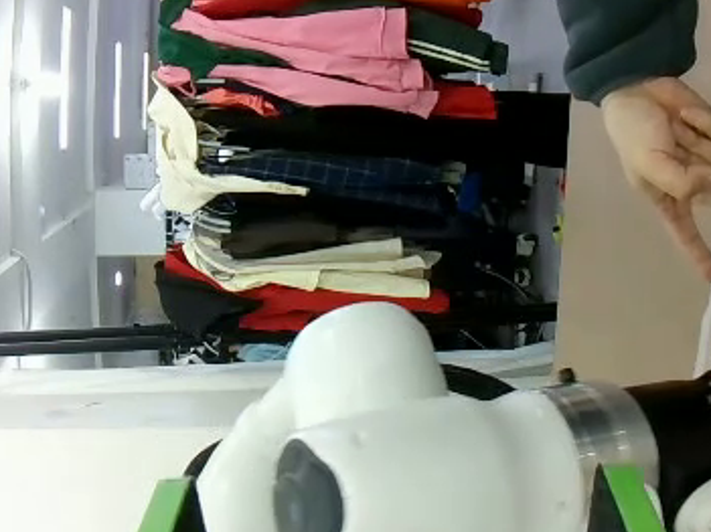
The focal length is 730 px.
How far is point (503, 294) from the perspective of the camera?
10.231 feet

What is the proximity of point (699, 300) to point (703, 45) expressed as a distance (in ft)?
0.858

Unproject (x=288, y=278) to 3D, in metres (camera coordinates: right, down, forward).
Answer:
(-0.187, 0.034, 2.049)

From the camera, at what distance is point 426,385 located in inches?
15.91

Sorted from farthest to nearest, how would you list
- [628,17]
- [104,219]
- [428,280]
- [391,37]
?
[104,219] → [428,280] → [391,37] → [628,17]

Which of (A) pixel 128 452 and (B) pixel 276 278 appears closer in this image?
(A) pixel 128 452

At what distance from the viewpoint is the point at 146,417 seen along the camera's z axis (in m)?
1.823

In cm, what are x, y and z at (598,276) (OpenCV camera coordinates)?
(30.8, 1.2, 90.0)

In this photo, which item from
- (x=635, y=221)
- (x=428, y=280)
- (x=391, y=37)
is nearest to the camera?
(x=635, y=221)

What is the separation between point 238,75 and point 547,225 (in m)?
1.715

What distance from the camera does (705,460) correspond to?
0.333m

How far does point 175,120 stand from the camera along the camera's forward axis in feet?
6.263

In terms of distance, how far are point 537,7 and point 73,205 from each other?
3.548 m

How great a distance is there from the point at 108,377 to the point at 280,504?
195.3 cm

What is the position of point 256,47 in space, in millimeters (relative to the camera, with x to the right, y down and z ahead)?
(-245, -534, 1738)

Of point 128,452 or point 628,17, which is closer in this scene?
point 628,17

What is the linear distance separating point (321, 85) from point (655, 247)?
3.772 feet

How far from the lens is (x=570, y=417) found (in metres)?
0.336

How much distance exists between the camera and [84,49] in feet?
16.697

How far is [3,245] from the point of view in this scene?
3.480m

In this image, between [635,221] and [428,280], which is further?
[428,280]

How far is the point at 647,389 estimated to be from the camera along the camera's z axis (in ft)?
1.222

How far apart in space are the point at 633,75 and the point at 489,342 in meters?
2.440
